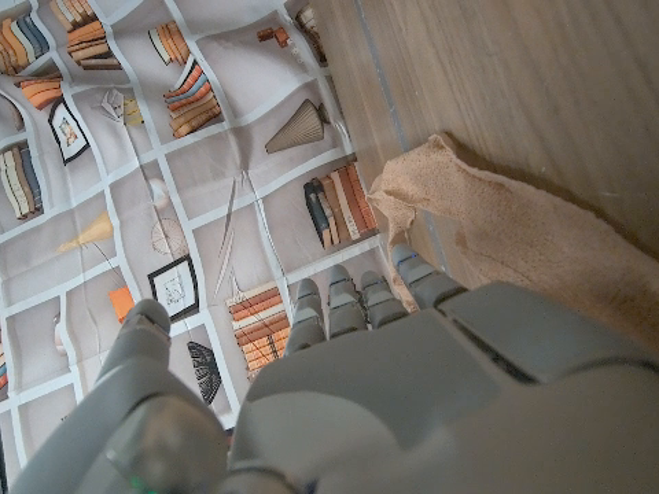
Straight-line distance, pixel 14,298 to the wrap at 549,247: 888 mm.
Pixel 121,298 and pixel 87,294 are 77 mm apart.
From the camera's viewpoint, the farther of the wrap at 549,247 and pixel 132,150 is pixel 132,150.
Comparing pixel 541,205 with pixel 87,294, the object at greater depth is pixel 87,294.
Pixel 87,364 sits 554 mm from the camera.
